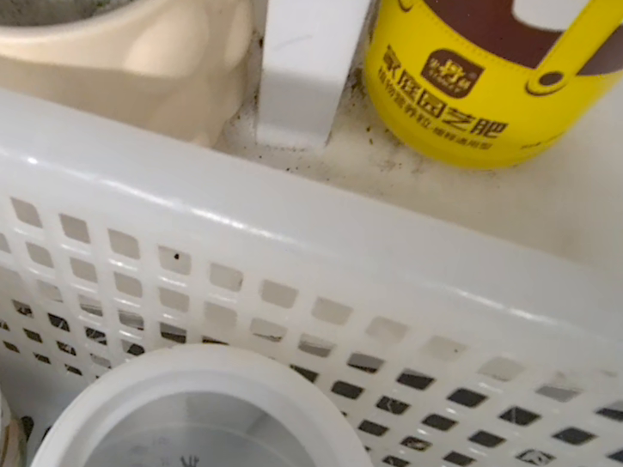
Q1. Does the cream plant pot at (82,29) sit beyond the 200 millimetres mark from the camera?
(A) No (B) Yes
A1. (A) No

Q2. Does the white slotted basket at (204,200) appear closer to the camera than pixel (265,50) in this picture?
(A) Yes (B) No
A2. (A) Yes

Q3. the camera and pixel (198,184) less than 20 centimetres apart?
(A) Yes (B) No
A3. (A) Yes

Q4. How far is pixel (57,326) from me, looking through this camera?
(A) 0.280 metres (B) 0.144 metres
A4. (B) 0.144 metres

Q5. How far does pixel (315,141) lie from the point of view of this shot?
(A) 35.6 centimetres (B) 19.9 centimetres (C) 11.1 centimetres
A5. (B) 19.9 centimetres

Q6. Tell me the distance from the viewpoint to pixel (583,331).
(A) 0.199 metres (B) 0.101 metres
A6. (B) 0.101 metres

